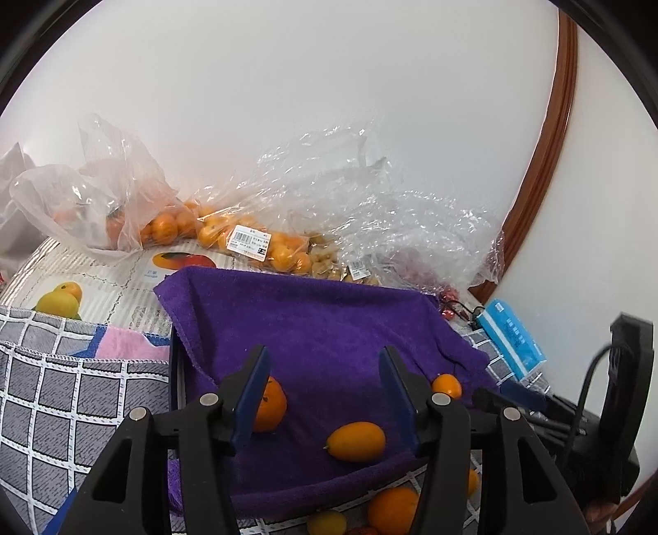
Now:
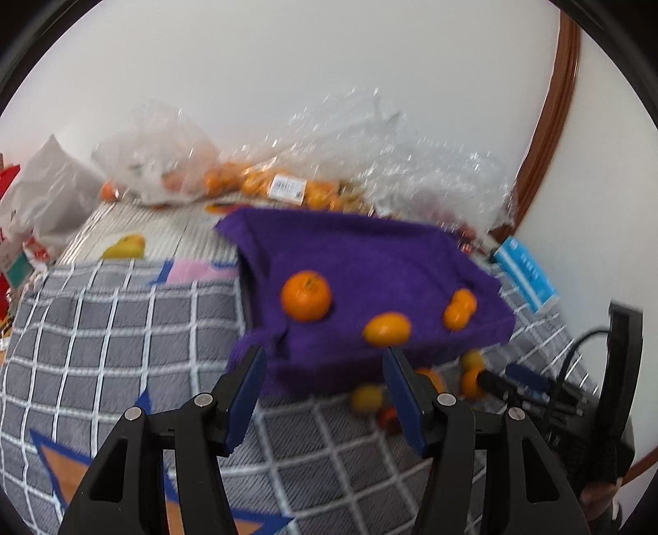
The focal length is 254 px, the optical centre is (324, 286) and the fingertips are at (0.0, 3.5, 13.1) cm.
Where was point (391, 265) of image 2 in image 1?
[365, 343]
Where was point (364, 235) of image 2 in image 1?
[336, 304]
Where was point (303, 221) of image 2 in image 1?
[262, 287]
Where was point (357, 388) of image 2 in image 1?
[317, 516]
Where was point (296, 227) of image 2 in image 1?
[252, 295]
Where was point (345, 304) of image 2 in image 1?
[306, 402]
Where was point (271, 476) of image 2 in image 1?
out of view
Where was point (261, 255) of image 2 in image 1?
[204, 333]
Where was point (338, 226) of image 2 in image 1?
[304, 294]
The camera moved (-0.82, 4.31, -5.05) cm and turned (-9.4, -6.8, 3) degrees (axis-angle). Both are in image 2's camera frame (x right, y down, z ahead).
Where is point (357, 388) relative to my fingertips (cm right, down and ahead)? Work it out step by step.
Same point in image 1: (317, 516)
Lens distortion: too large to triangulate
Estimated depth ~ 17.8 cm
Right of the camera ~ 2.5 cm
Down from the camera ~ 7.6 cm
Offset = (right, down, depth) - fingertips = (2.5, 7.6, 17.8) - (0.0, 3.5, 13.1) = (2.5, 4.1, 4.7) cm
Between the fingers? no
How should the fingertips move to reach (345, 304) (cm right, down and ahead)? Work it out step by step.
Same point in image 1: (306, 402)
Lens distortion: too large to triangulate
Estimated depth ~ 25.2 cm
Right of the camera = (x - centre x) * depth / focal length = (345 - 324) * 25.2 / 254 = 2.1 cm
Down from the camera = (y - centre y) * depth / focal length = (304 - 286) * 25.2 / 254 = 1.8 cm
Offset = (right, down, depth) - fingertips = (2.1, 1.8, 25.2) - (0.0, 3.5, 13.1) = (2.1, -1.7, 12.1) cm
Between the fingers? no
